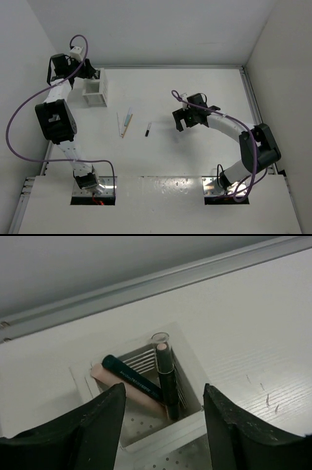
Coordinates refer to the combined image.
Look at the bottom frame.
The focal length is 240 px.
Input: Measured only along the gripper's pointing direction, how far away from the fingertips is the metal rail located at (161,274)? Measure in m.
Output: Approximately 0.298 metres.
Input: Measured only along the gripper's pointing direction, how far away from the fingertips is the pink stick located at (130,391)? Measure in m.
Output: Approximately 0.039 metres.
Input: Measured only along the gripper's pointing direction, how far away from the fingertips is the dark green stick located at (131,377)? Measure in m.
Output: Approximately 0.045 metres.
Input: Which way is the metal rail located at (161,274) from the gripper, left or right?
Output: Left.
